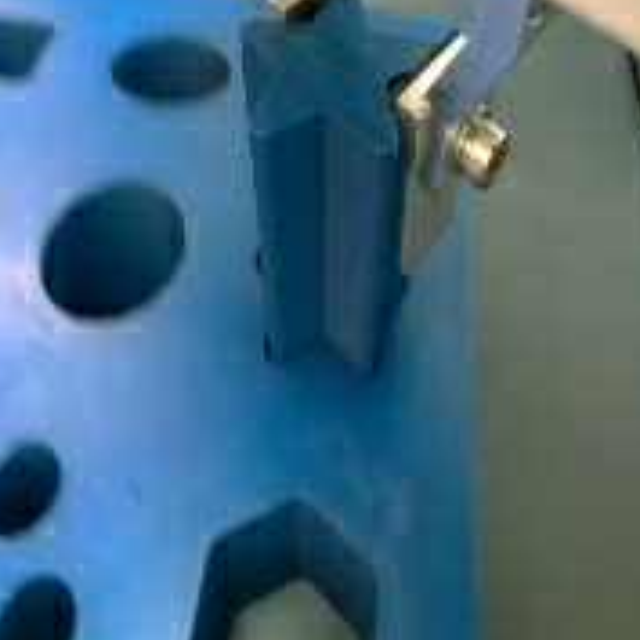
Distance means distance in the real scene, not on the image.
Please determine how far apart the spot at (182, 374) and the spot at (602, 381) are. 6.3 inches
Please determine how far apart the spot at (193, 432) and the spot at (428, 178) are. 3.0 inches
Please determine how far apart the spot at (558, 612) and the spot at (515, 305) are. 3.6 inches
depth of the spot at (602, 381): 8.5 inches
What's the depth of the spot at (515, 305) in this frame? 9.1 inches
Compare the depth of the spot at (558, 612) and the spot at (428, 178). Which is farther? The spot at (558, 612)
